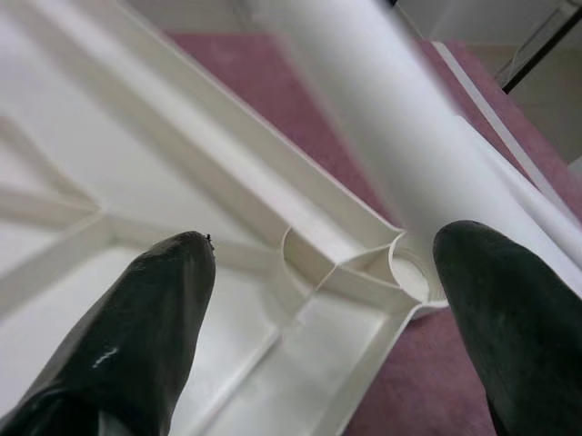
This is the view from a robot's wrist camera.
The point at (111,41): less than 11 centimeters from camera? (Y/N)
N

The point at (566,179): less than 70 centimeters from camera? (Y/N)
Y

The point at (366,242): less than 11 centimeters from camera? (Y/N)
N

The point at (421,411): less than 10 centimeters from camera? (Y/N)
N

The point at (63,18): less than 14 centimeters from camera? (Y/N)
N

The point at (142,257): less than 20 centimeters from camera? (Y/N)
Y

